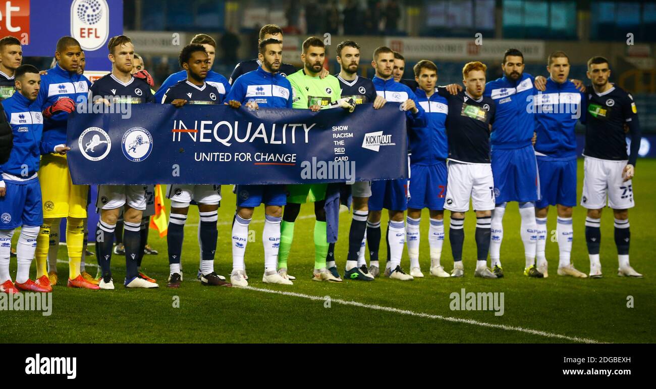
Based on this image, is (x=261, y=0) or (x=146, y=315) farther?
(x=261, y=0)

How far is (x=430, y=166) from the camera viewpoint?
17.2 m

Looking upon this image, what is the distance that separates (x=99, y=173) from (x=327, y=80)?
2.61m

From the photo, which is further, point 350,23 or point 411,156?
point 350,23

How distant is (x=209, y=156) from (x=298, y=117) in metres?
0.95

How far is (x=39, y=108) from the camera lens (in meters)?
14.3

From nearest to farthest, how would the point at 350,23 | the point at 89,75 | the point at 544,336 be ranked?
the point at 544,336 → the point at 89,75 → the point at 350,23

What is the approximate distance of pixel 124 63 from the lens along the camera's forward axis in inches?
571

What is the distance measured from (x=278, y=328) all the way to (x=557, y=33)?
56.1 m

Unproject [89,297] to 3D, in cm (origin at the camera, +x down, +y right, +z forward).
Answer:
(86, -198, 1400)

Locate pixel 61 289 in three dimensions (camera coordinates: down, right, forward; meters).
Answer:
(0.83, -2.34, 14.83)

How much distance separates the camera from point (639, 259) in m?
20.2

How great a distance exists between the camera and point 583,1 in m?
67.5

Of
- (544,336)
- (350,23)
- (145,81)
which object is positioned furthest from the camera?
(350,23)

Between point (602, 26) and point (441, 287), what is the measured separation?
5324 cm

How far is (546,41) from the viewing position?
209 feet

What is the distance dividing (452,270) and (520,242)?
16.5ft

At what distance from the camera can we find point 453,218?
1759 cm

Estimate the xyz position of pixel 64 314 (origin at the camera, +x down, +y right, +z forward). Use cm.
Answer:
(90, -198, 1272)

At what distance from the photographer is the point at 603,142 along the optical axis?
1794 cm

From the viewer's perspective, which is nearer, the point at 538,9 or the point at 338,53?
the point at 338,53

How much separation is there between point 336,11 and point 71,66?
43928mm

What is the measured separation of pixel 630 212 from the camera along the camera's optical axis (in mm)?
29891
